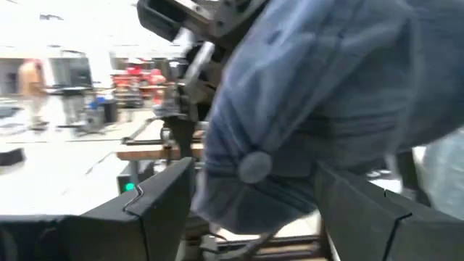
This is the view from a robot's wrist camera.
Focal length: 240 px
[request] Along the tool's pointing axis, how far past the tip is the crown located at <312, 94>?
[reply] roughly 0.4 in
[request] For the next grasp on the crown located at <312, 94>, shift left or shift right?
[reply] right
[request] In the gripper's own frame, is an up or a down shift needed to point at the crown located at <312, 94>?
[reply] up
